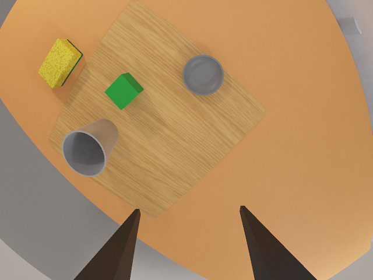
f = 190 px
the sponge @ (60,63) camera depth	12 inches
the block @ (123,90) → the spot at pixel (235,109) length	8 inches
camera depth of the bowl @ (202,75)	13 inches
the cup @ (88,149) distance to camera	14 inches
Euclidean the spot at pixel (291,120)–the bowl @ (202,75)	8 inches
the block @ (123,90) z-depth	12 inches
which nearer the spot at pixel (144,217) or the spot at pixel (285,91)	The spot at pixel (285,91)
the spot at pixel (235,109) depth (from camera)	14 inches
